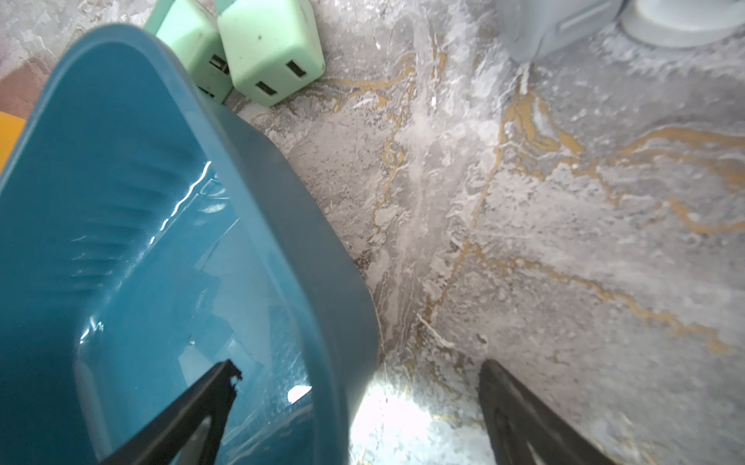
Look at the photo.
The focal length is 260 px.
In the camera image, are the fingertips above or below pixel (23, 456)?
The fingertips appear above pixel (23, 456) in the camera image.

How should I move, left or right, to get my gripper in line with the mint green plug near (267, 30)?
Hmm, left.

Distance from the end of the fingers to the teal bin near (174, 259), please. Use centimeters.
I estimate 14.0 centimeters.

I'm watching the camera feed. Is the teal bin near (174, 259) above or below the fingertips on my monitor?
The teal bin near (174, 259) appears above the fingertips in the frame.

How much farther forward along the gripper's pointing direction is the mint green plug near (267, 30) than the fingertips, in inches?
Approximately 2.8 inches.

